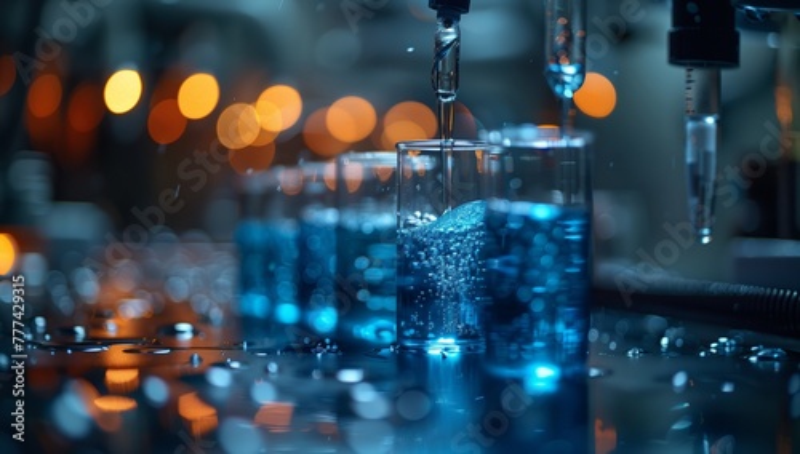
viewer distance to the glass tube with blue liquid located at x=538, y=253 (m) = 0.368
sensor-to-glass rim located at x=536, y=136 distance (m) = 0.369
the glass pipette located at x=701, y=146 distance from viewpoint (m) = 0.405
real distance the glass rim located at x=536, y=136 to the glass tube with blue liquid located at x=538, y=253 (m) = 0.027
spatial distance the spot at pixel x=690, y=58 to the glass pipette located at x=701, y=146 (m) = 0.024
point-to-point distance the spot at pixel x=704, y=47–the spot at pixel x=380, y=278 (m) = 0.105
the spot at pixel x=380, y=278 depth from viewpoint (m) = 0.430
